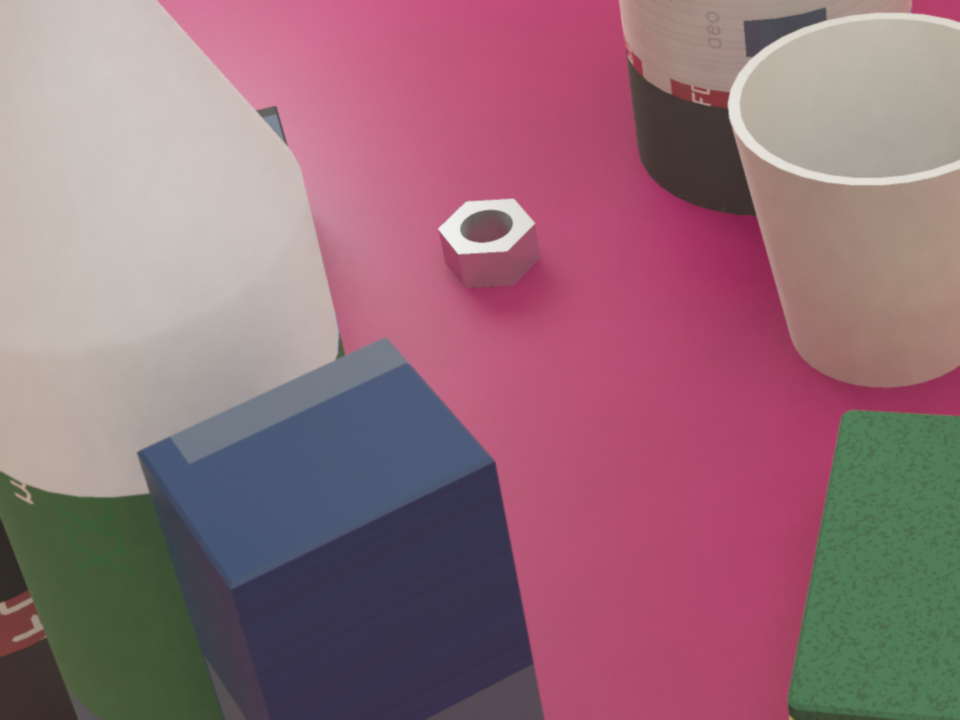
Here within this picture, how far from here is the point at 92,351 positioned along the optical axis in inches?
16.46

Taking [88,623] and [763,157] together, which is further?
[763,157]

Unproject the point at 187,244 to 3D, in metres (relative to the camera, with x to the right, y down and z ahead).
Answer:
(-0.052, -0.020, 0.418)

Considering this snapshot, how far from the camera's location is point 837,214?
23.90 inches

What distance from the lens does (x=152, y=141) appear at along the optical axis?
16.24 inches

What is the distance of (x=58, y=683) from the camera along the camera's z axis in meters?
0.582

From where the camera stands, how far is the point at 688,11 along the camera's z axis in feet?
2.234

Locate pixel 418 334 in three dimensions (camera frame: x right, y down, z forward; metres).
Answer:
(-0.018, -0.008, 0.702)

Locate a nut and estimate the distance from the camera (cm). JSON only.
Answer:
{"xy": [489, 243], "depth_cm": 70.8}

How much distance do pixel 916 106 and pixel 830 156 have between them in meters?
0.028

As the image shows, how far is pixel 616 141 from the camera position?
762 millimetres

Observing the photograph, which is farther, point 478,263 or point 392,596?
point 478,263

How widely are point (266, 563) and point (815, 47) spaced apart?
333 millimetres

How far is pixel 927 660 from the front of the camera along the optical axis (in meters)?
0.533

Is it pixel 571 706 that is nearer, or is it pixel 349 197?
pixel 571 706

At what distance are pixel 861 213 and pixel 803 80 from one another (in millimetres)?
67

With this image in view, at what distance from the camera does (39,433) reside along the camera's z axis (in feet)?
1.425

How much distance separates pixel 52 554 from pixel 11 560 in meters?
0.098
